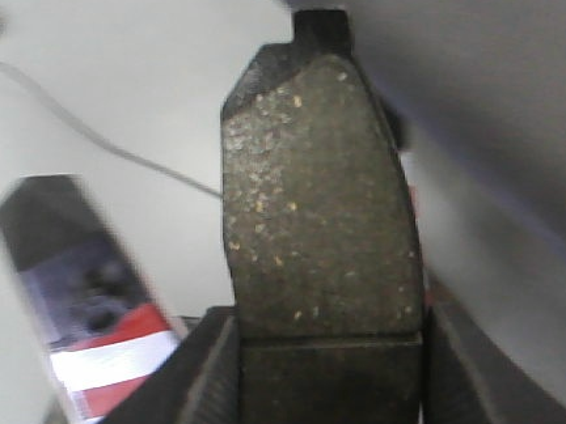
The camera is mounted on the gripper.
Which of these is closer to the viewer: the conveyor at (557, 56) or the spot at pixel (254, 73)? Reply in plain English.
The spot at pixel (254, 73) sits closer.

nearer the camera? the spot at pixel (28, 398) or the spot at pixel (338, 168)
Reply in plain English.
The spot at pixel (338, 168).

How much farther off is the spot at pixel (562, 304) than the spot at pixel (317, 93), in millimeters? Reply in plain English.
By about 1068 mm.

